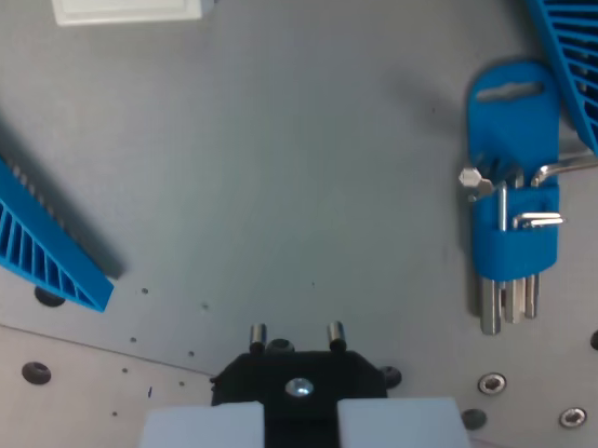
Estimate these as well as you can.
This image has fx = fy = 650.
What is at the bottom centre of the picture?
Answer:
A black and white gripper
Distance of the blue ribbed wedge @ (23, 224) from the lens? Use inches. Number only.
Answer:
13.0
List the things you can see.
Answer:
A blue holder with hex keys, two partly visible blue slatted objects, part of a white object, a grey surface with holes, and a black and white gripper.
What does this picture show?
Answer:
A gripper is over a grey surface with a blue holder of metal hex keys on the right, parts of slatted blue items at the sides and part of a white object at the top.
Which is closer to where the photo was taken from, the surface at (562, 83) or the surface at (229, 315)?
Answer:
surface at (562, 83)
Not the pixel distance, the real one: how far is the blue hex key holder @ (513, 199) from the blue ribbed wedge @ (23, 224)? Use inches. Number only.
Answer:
9.8
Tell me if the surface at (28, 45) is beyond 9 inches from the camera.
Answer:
Yes
